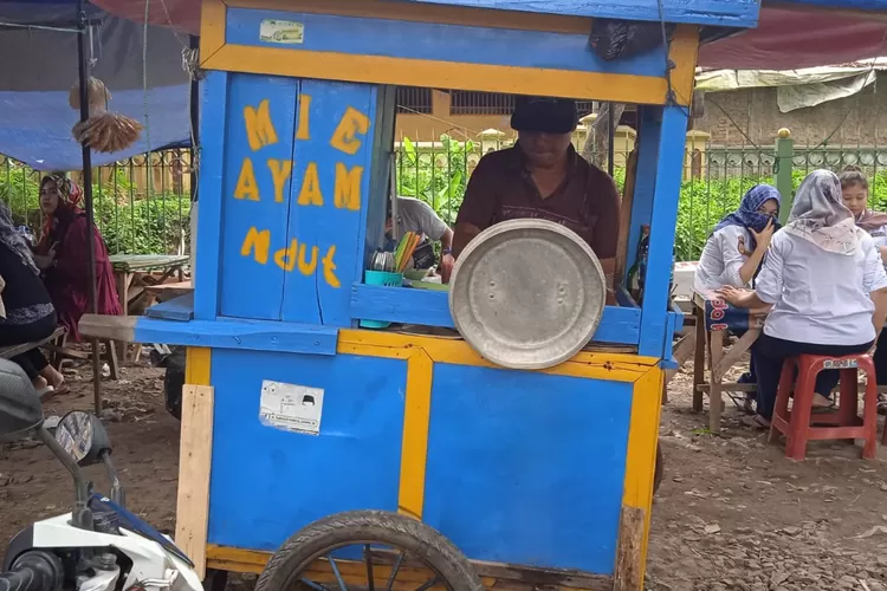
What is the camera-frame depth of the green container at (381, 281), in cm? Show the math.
Edges: (385, 270), (378, 329)
Actual size parallel to the image plane: about 18.6 cm
Size in the image = sqrt((385 - 378)^2 + (329 - 270)^2) = 59 px
Focal length: about 800 px
Depth = focal length * actual size / size in the image = 800 * 18.6 / 59 = 252.2 cm
